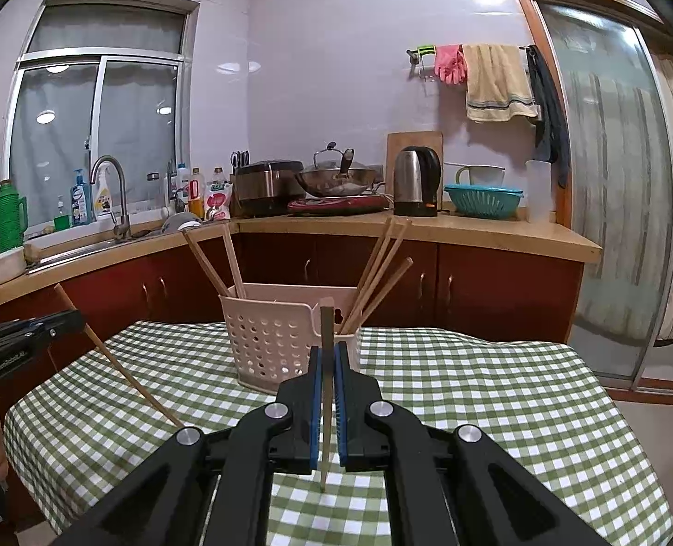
**Between pixel <520, 141> and pixel <405, 422>, what's the distance? Measure in millimetres.**
1239

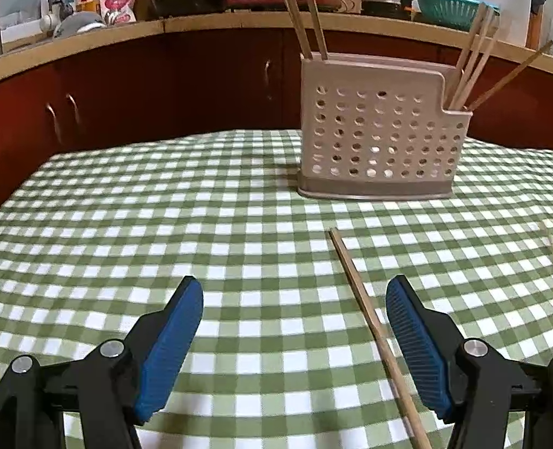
**Between pixel <315, 385> and pixel <253, 358>, what's the distance? Measure in millimetres.**
43

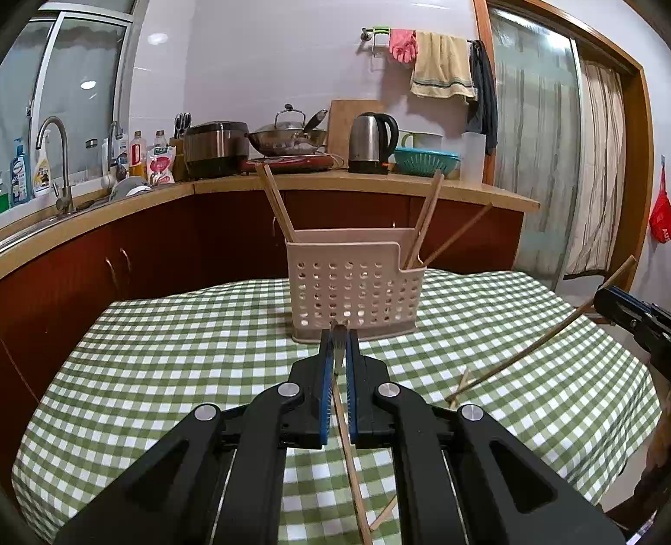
**Between pixel <187, 442> and pixel <244, 57>, what's the distance? Measure in millimetres.**
1683

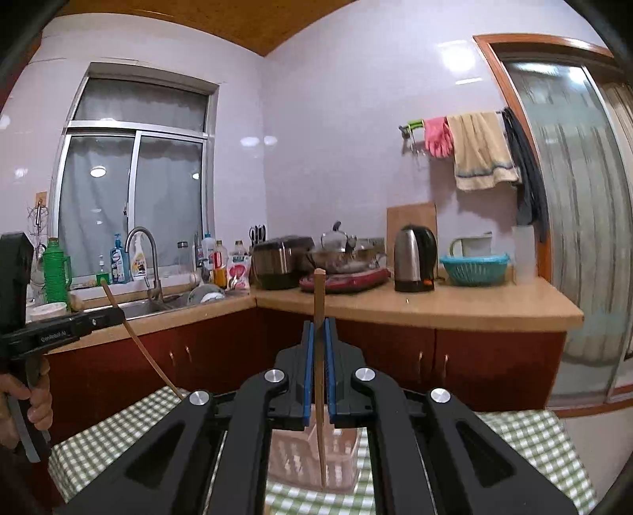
**Between pixel <388, 203> and pixel <371, 191>, what's the distance? Measure in millimetres.**
119

